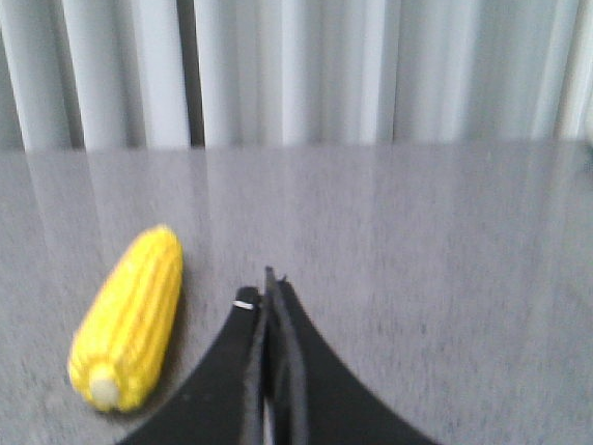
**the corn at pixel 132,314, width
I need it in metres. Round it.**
0.05 m.

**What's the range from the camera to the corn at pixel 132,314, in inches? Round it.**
12 in.

